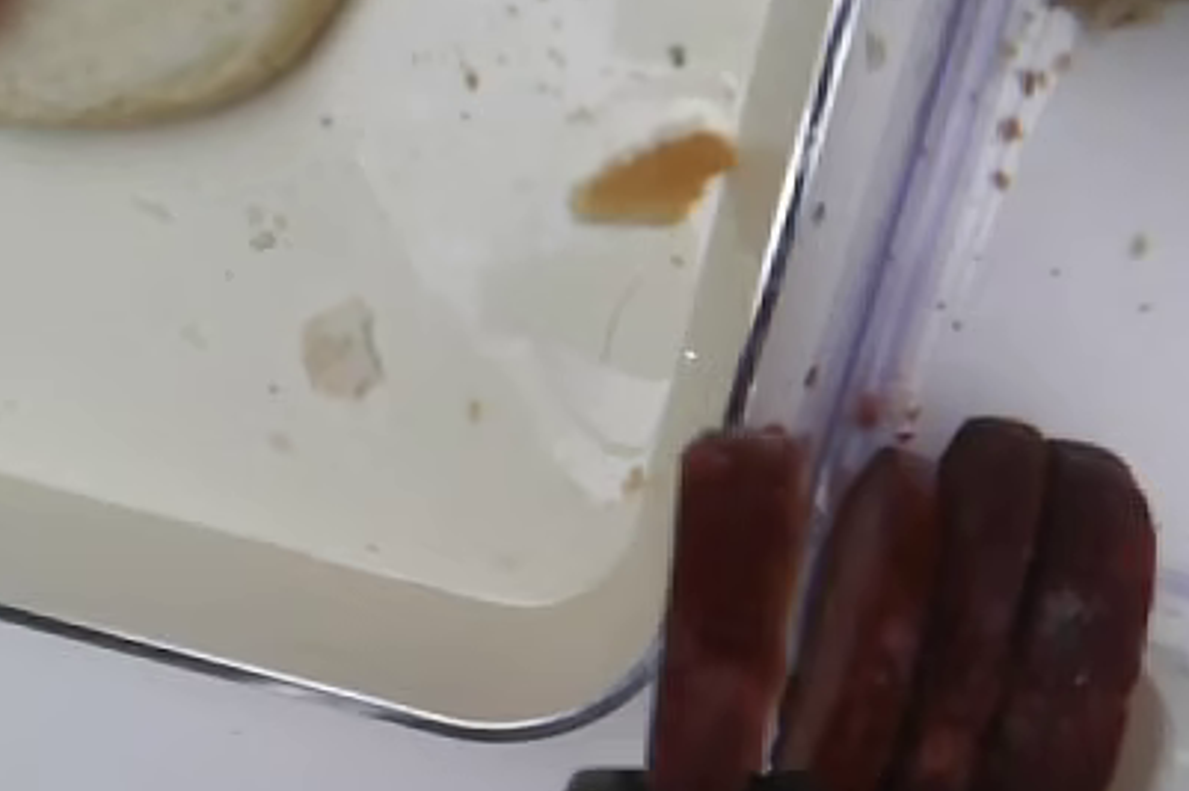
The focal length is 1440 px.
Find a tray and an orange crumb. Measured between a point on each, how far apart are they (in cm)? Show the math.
Tray: pixel (185, 519), depth ~ 22.3 cm
Orange crumb: pixel (653, 179), depth ~ 20.0 cm
Difference in the image plane ~ 8.7 cm
Depth difference = 22.3 - 20.0 = 2.3 cm
Distance = sqrt(difference in the image plane**2 + depth difference**2) = sqrt(8.7**2 + 2.3**2) = 9.0 cm
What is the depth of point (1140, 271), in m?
0.202
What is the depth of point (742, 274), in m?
0.202
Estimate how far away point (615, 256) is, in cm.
20.5
